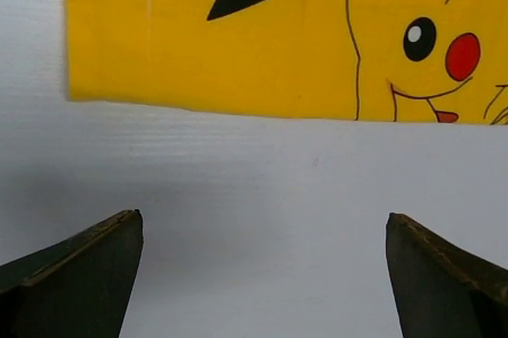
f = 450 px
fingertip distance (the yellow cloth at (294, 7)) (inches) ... 6.5
